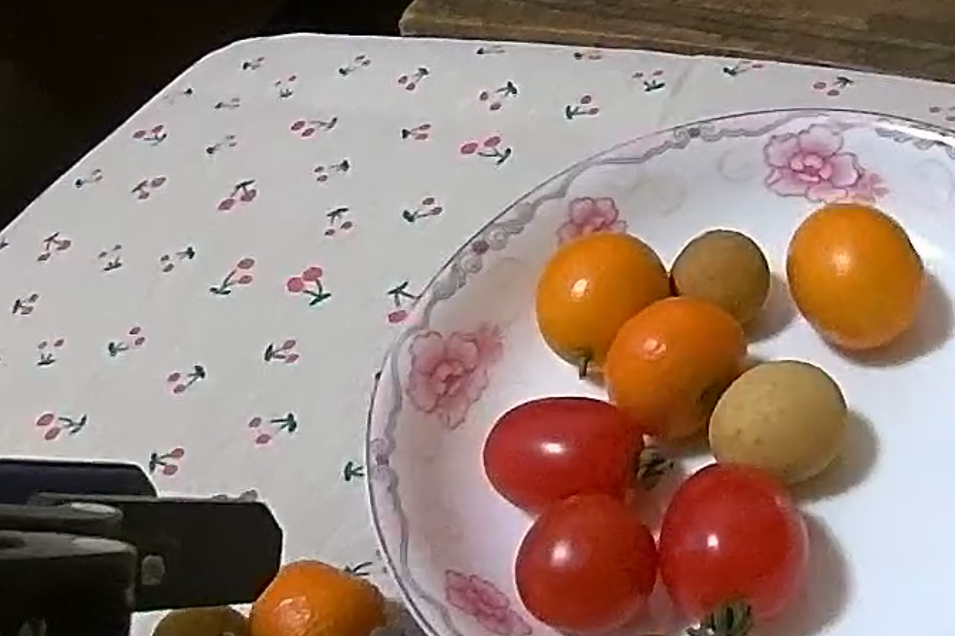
<question>To get rid of the tomato at [735, 544] with a single half-width crop, which side should I cut away, left or right?
1. right
2. left</question>
<answer>1.</answer>
<question>For someone facing the lens head-on, which arm, left or right, could reach the small orange at [854, 268] without crossing their body?
1. right
2. left</question>
<answer>2.</answer>
<question>If a marble started at the tomato at [735, 544] and rolled straight toward the left edge of the photo, would it cross the photo's centre line?
1. no
2. yes</question>
<answer>2.</answer>
<question>Is more or less of the small orange at [854, 268] found on the photo's right half than on its left half?
1. more
2. less</question>
<answer>1.</answer>
